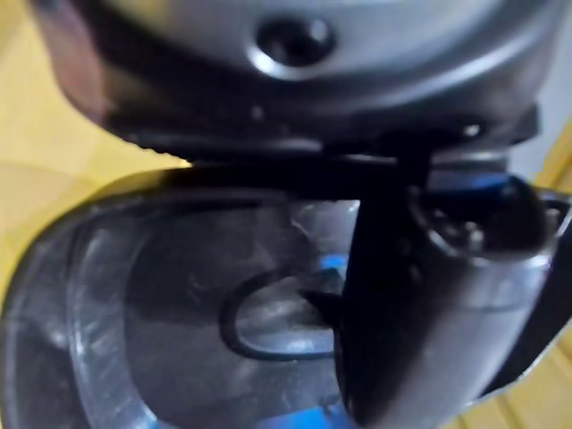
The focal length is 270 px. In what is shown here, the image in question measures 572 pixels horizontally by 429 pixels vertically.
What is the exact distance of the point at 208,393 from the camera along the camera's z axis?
0.103 m

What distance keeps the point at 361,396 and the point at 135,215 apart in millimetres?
79

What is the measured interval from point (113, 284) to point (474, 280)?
95 mm

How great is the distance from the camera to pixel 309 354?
10.5 cm

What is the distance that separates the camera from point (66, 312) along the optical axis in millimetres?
76

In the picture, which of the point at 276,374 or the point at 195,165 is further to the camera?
the point at 276,374

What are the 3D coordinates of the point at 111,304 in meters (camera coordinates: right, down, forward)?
(-0.059, 0.024, 0.085)

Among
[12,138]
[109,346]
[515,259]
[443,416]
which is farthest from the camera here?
[12,138]

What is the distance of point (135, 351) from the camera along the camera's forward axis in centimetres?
9.2

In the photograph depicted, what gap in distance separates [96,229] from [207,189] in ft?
0.109

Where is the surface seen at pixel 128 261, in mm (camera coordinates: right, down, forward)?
(-52, 10, 81)

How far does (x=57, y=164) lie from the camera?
0.554 ft

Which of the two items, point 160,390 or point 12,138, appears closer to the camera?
point 160,390

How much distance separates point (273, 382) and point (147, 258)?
67mm

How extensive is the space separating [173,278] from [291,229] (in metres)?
0.041

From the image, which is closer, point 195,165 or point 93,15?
point 93,15

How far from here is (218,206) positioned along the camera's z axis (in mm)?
75

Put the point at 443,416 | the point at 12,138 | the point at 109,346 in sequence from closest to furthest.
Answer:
the point at 443,416
the point at 109,346
the point at 12,138

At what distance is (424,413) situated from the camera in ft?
0.207

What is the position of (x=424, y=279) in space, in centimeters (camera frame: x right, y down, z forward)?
(2.3, 0.9, 4.9)

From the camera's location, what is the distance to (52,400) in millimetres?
70

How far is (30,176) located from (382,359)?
0.210 m

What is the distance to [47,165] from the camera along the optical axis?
0.535 ft
